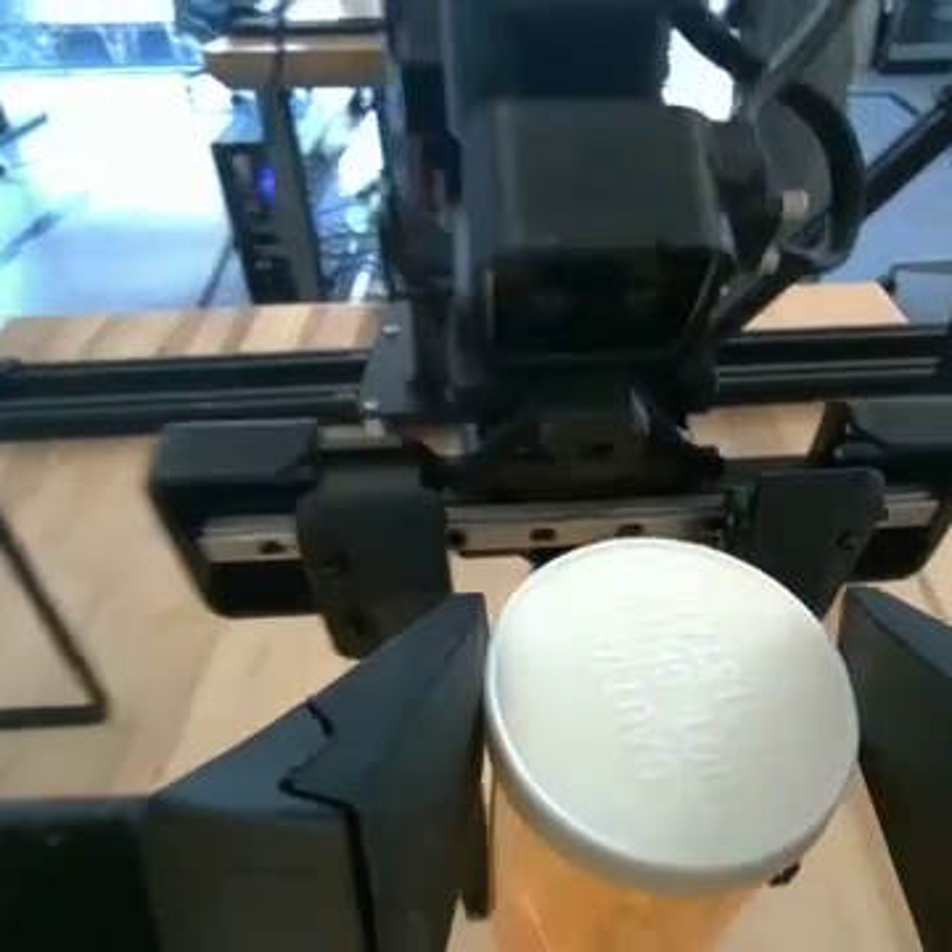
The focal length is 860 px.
Input: How wide do my fingers need to spread to hold the white cap at (657, 702)?
(A) 8.3 cm (B) 4.1 cm
Output: B
Input: Range to the white cap at (657, 702)?
(A) 9.7 cm (B) 4.6 cm
Output: A
